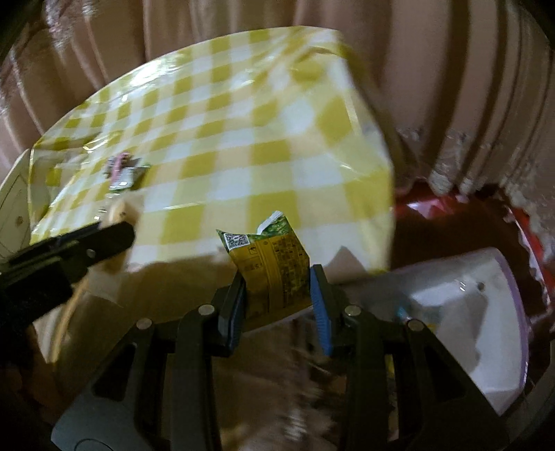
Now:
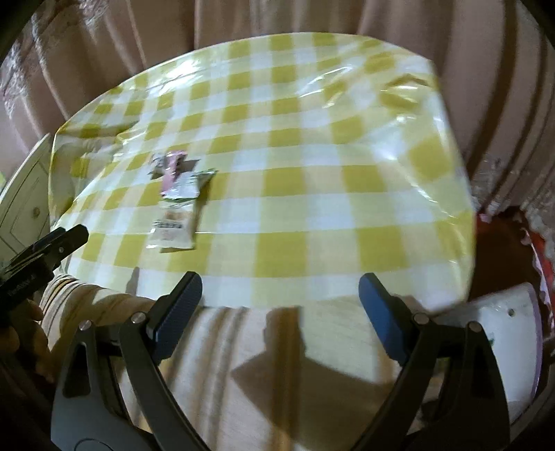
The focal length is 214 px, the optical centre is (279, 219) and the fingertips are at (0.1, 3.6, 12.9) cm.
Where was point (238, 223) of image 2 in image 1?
[157, 203]
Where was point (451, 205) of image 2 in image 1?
[362, 164]
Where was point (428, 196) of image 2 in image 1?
[337, 159]
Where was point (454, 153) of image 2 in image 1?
[361, 111]
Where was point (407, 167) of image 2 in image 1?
[316, 135]
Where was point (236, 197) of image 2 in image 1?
[161, 183]
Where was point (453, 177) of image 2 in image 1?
[361, 134]
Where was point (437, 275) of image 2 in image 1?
[340, 237]
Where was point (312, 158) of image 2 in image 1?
[228, 142]
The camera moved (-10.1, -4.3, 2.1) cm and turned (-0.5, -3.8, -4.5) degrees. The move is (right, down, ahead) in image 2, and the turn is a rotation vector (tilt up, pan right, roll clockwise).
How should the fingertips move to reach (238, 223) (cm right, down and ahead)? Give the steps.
In image 1: (157, 203)
Lens distortion: too large to triangulate
Depth by eye ≈ 25.7 cm
Right of the camera = (x − centre x) × depth / focal length = (238 − 279) × 25.7 / 214 = -4.9 cm
Down from the camera = (y − centre y) × depth / focal length = (223 − 219) × 25.7 / 214 = 0.5 cm
Offset = (right, down, depth) − fingertips = (-4.9, 0.5, 25.7) − (0.1, 3.6, 12.9) = (-5.0, -3.1, 12.8) cm
Would the fingertips close on that exact spot? no
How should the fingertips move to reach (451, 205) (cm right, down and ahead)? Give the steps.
In image 1: (362, 164)
Lens distortion: too large to triangulate
Depth by eye ≈ 20.7 cm
Right of the camera ≈ 22.0 cm
Down from the camera ≈ -1.7 cm
Offset = (right, down, depth) − fingertips = (22.0, -1.7, 20.7) − (0.1, 3.6, 12.9) = (21.9, -5.3, 7.8) cm
Would the fingertips close on that exact spot? no
